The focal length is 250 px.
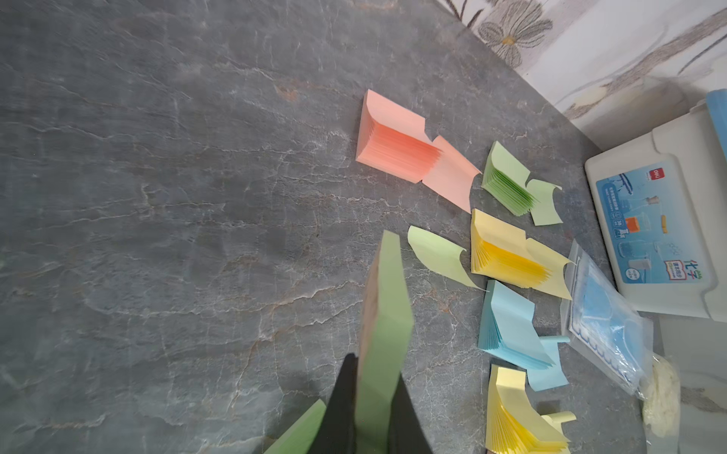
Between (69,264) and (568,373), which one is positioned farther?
(568,373)

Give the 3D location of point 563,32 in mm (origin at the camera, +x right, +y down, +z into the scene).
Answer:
(307, -285, 399)

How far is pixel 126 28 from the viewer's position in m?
0.183

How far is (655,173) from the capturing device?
417mm

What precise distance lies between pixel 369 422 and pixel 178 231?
0.579 ft

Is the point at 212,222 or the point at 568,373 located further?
the point at 568,373

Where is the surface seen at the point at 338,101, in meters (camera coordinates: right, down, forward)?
(-0.031, -0.118, 0.259)

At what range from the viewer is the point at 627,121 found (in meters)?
0.511

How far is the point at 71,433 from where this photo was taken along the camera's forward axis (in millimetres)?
136

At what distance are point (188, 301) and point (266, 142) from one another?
0.419ft

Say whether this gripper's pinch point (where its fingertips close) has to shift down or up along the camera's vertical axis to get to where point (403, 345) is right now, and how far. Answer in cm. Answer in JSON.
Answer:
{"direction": "up", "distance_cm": 2.3}

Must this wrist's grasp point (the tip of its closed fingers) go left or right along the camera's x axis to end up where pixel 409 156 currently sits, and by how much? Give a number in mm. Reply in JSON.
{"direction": "right", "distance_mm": 38}

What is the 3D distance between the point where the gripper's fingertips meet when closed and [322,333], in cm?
12.3

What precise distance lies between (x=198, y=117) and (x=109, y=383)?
0.171m

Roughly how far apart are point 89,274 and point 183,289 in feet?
0.157

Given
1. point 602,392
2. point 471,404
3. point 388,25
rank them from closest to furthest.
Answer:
point 471,404, point 388,25, point 602,392

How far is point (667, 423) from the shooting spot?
0.435 metres

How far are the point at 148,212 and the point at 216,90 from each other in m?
0.103

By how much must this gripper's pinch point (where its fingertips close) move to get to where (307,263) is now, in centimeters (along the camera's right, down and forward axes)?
(-5.1, -2.0, 11.8)

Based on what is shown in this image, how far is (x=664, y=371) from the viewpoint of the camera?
1.455 feet

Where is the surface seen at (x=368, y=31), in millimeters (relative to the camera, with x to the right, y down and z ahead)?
(-1, -214, 299)

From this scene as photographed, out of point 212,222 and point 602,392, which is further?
point 602,392

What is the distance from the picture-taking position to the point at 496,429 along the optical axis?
0.851 ft

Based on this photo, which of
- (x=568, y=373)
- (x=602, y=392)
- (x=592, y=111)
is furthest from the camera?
(x=592, y=111)

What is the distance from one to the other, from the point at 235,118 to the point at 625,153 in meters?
0.614

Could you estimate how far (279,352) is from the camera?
0.190 meters

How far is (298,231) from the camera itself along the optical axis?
214 mm
